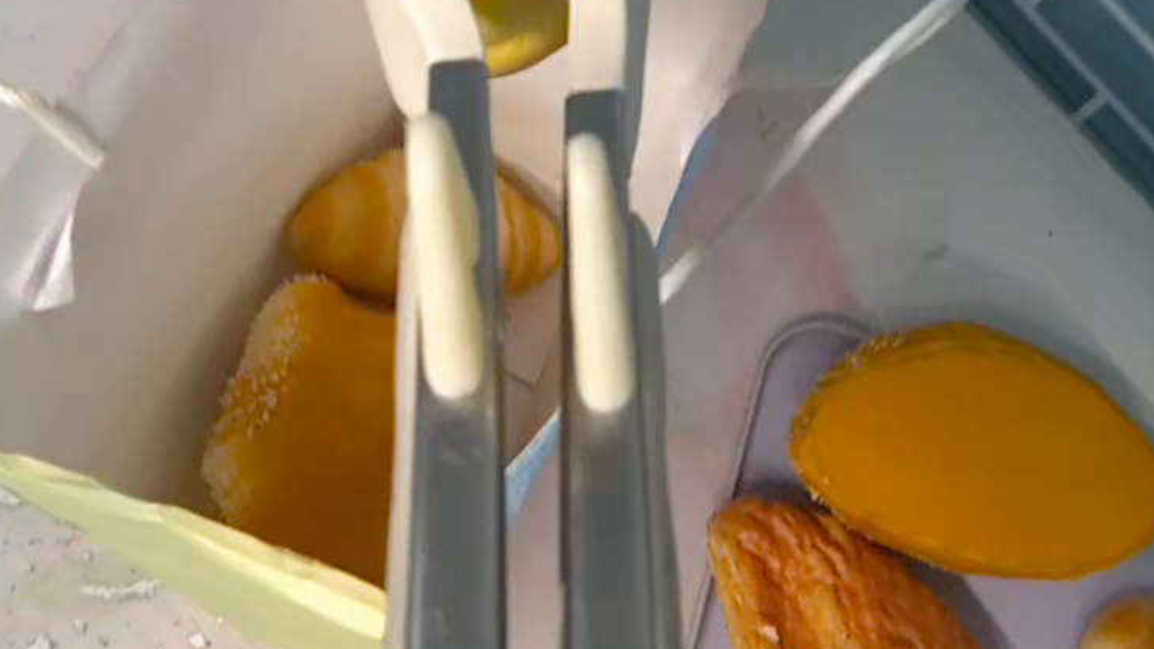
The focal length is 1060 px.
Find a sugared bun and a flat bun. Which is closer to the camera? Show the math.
Sugared bun: pixel (314, 413), depth ≈ 36.7 cm
Flat bun: pixel (983, 455), depth ≈ 45.0 cm
Depths: 36.7 < 45.0
Answer: sugared bun
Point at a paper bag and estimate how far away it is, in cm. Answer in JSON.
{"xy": [160, 201], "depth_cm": 27.9}
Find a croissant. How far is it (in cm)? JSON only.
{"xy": [372, 228], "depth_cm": 41.3}
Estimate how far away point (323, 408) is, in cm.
36.8
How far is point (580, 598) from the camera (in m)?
0.08
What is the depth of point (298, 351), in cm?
37.4
